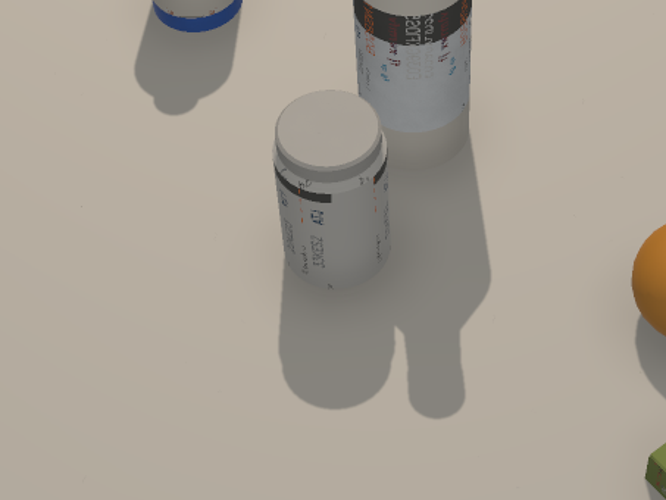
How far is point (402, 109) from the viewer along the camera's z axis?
1.13m

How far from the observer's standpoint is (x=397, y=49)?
1081 millimetres

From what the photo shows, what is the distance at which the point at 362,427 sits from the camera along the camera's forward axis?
105.6 cm

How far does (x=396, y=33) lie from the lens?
106.9 centimetres

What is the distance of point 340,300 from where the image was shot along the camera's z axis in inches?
43.83

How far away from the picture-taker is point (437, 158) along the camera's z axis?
46.04 inches

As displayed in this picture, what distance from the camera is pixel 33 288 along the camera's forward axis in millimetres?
1131

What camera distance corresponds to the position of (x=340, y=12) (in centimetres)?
126.9

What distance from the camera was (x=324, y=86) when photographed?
4.022ft
